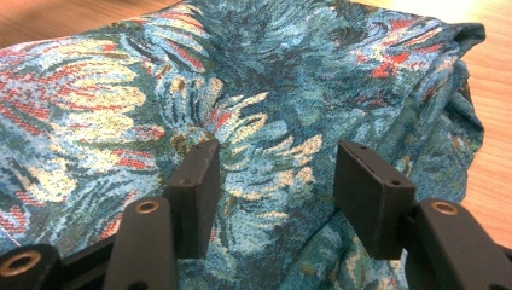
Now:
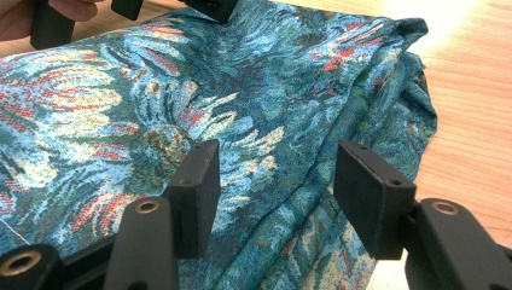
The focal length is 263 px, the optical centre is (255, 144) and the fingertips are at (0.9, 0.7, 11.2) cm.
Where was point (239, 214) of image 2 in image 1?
[278, 234]
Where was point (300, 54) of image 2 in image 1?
[340, 54]
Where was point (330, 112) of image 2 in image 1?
[379, 125]
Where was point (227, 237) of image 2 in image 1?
[267, 261]
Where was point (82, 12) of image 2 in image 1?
out of view
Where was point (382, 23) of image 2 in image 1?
[439, 27]
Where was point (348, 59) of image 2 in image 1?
[401, 67]
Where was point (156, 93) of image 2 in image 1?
[181, 92]
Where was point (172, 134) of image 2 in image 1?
[199, 138]
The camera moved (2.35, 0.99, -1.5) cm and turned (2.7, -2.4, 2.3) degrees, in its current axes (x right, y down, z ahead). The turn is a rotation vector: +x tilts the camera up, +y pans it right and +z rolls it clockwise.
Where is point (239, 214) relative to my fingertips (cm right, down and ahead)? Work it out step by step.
Same point in image 1: (278, 234)
Lens distortion: small
With the camera's turn undone = (278, 234) rotated by (-2.7, 2.4, -2.3) degrees = (294, 247)
Shift in x = 294 - 239 = 55 px
Pixels from centre = 294 - 255 = 39 px
Depth = (focal length · move right - pixels from centre · move ahead) / shift = (263 · 2.35 - 39 · (-1.5)) / 55 = (618.05 - (-58.5)) / 55 = 676.55 / 55 = 12.3 cm
Right of the camera = (x - centre x) · depth / focal length = (239 - 255) · 12.3 / 263 = -0.7 cm
Down from the camera = (y - centre y) · depth / focal length = (214 - 144) · 12.3 / 263 = 3.3 cm
Offset = (right, down, depth) - fingertips = (-0.7, 3.3, 12.3) - (0.9, 0.7, 11.2) = (-1.6, 2.6, 1.1) cm
Between the fingers? no
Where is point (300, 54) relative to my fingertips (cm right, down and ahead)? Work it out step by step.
Same point in image 1: (340, 54)
Lens distortion: small
With the camera's turn undone = (340, 54) rotated by (-2.7, 2.4, -2.3) degrees = (347, 63)
Shift in x = 347 - 300 = 47 px
Pixels from centre = 347 - 255 = 92 px
Depth = (focal length · move right - pixels from centre · move ahead) / shift = (263 · 2.35 - 92 · (-1.5)) / 47 = (618.05 - (-138)) / 47 = 756.05 / 47 = 16.1 cm
Right of the camera = (x - centre x) · depth / focal length = (300 - 255) · 16.1 / 263 = 2.8 cm
Down from the camera = (y - centre y) · depth / focal length = (54 - 144) · 16.1 / 263 = -5.5 cm
Offset = (right, down, depth) - fingertips = (2.8, -5.5, 16.1) - (0.9, 0.7, 11.2) = (1.9, -6.2, 4.9) cm
Between the fingers? no
